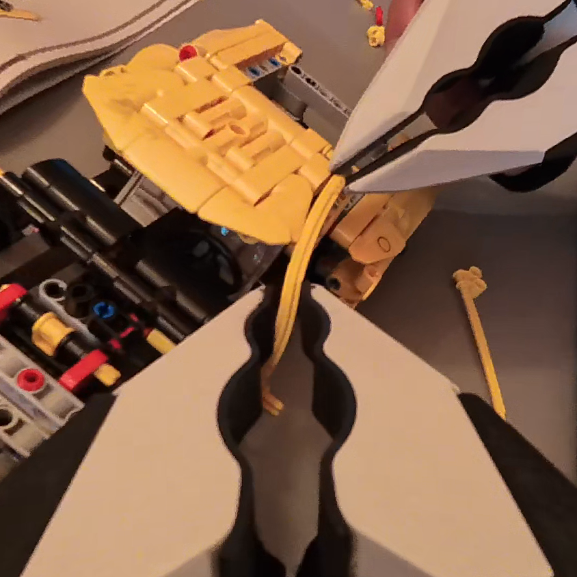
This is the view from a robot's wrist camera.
* **farther one between pixel (303, 154) and pixel (489, 378):** pixel (489, 378)
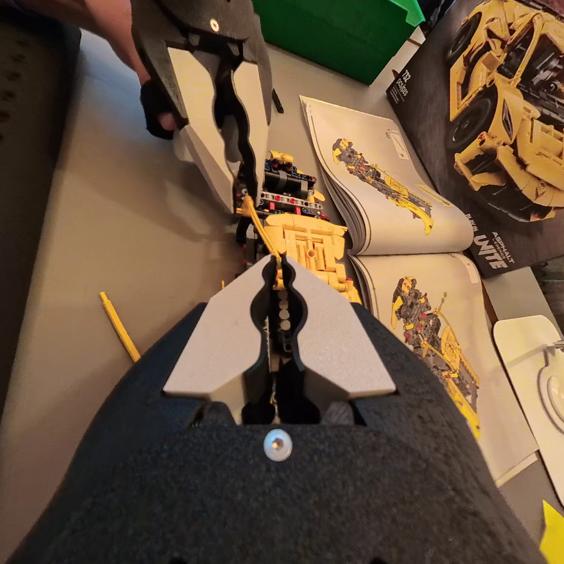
* **farther one between pixel (114, 121) and pixel (265, 464):** pixel (114, 121)
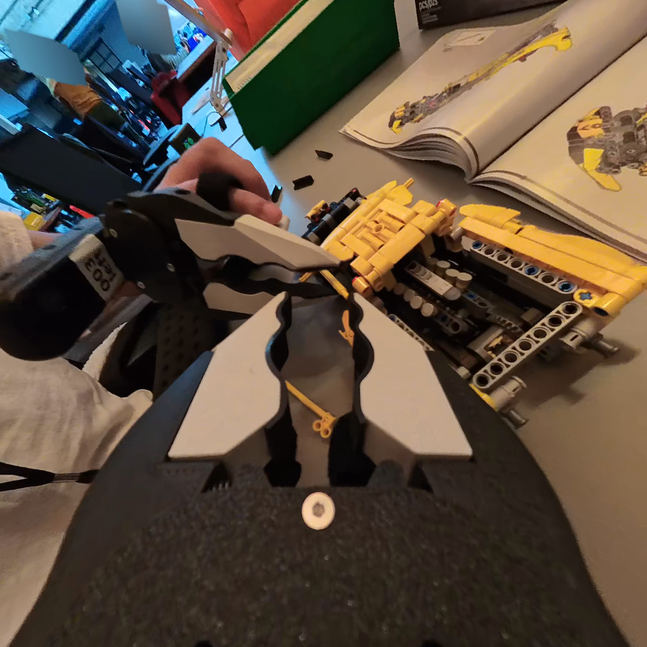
* **farther one between pixel (36, 102) and pixel (571, 2):** pixel (36, 102)
